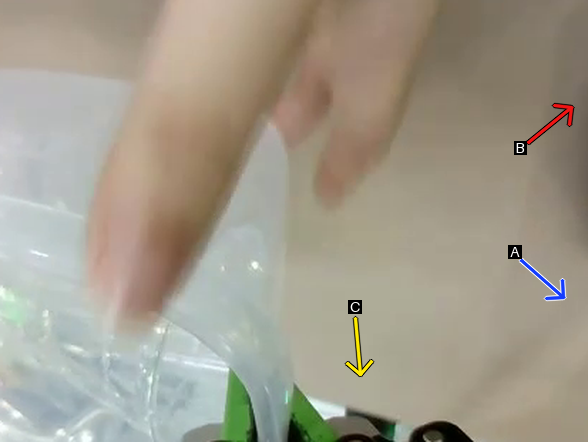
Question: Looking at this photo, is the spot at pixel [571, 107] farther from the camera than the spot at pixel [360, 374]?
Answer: No.

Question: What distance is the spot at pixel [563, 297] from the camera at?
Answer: 37.1 cm.

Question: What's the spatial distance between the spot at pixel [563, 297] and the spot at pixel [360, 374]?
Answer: 20.4 cm.

